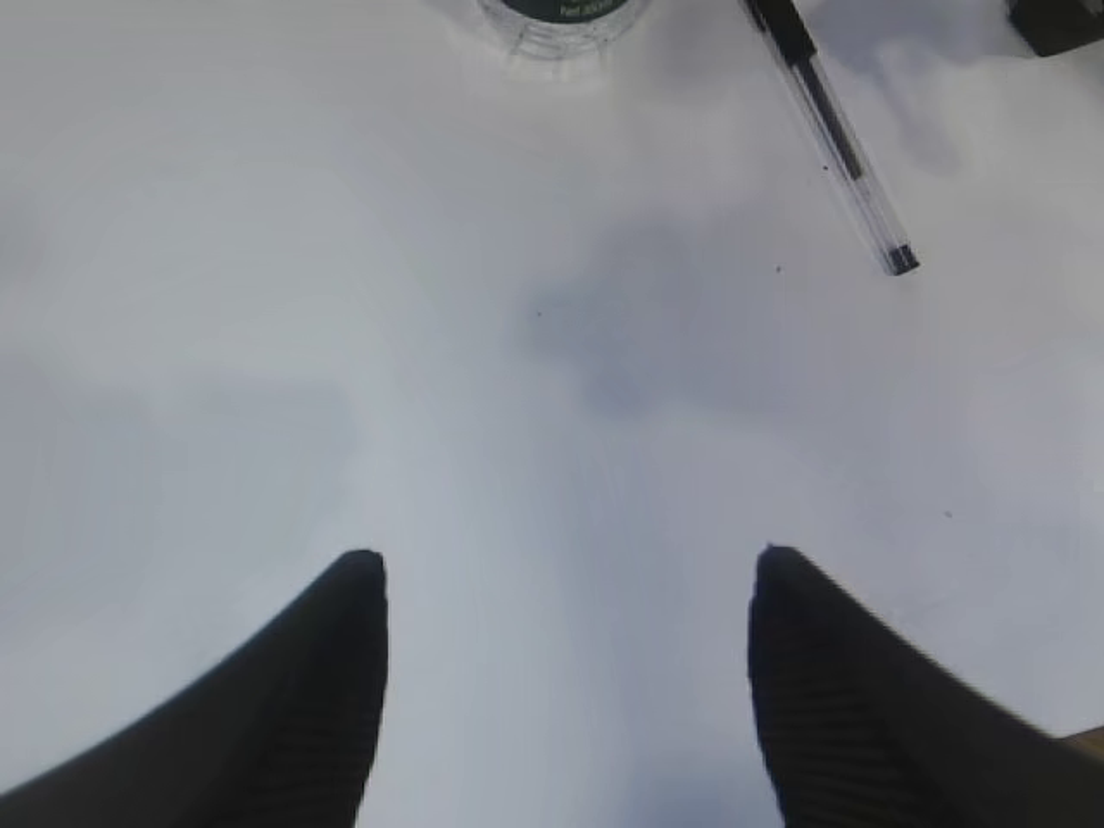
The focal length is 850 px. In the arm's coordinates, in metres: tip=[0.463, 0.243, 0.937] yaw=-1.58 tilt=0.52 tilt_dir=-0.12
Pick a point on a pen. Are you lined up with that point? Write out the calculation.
Pen: at (787, 33)
Spot straight below the gripper: (529, 553)
Offset right in the picture ≈ 0.087 m
Offset up in the picture ≈ 0.180 m
Picture right, in the arm's axes = (cos(yaw), sin(yaw)) = (cos(-1.58), sin(-1.58)) = (-0.009, -1.000)
Picture up, in the arm's axes = (-sin(yaw), cos(yaw)) = (1.000, -0.009)
Move = offset right × picture right + offset up × picture up = 0.087 × (-0.009, -1.000) + 0.180 × (1.000, -0.009) = (0.179, -0.089) m
Target = tip + move = (0.463, 0.243) + (0.179, -0.089) = (0.642, 0.154) m
Distance to move = √(0.179² + (-0.089)²) = 0.200 m
Lined up (within 0.02 m)? 0.200 ≥ 0.02, so no
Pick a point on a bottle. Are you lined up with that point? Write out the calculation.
Bottle: at (549, 30)
Spot straight below the gripper: (529, 553)
Offset right in the picture ≈ 0.002 m
Offset up in the picture ≈ 0.166 m
Picture right, in the arm's axes = (cos(yaw), sin(yaw)) = (cos(-1.58), sin(-1.58)) = (-0.009, -1.000)
Picture up, in the arm's axes = (-sin(yaw), cos(yaw)) = (1.000, -0.009)
Move = offset right × picture right + offset up × picture up = 0.002 × (-0.009, -1.000) + 0.166 × (1.000, -0.009) = (0.166, -0.003) m
Target = tip + move = (0.463, 0.243) + (0.166, -0.003) = (0.629, 0.240) m
Distance to move = √(0.166² + (-0.003)²) = 0.166 m
Lined up (within 0.02 m)? 0.166 ≥ 0.02, so no
